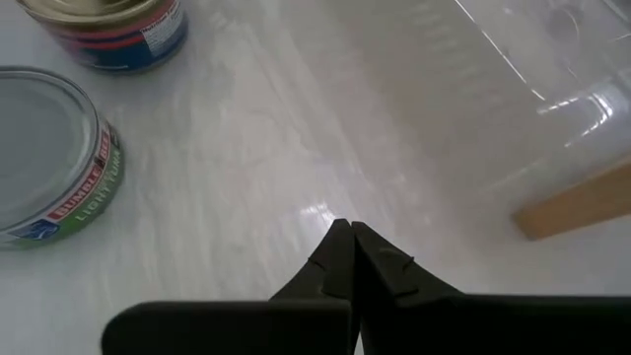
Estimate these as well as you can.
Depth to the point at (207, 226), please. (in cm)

17.4

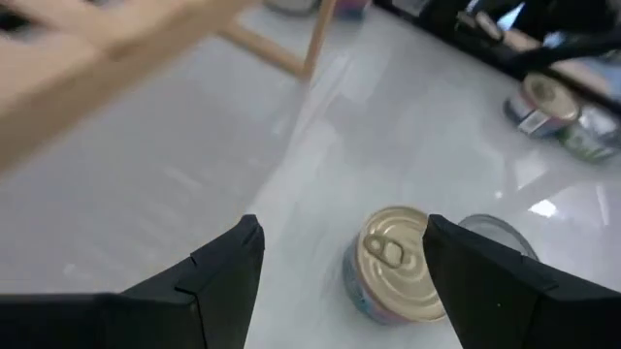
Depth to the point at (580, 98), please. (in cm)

50.1

